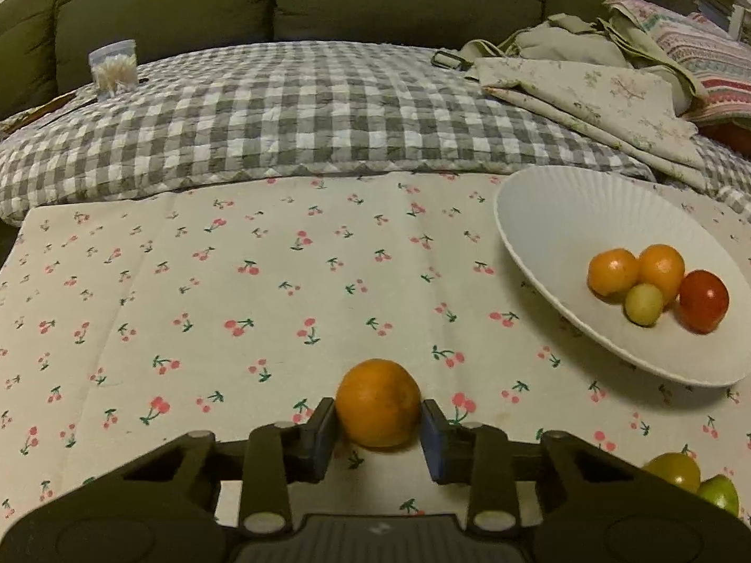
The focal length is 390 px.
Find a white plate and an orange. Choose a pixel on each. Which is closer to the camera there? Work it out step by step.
White plate: at (552, 210), depth ≈ 26.1 cm
Orange: at (378, 401), depth ≈ 14.1 cm
Comparison: 14.1 < 26.1
Answer: orange
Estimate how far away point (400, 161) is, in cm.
31.7
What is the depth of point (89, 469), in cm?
14.3
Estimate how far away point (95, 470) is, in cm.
14.4
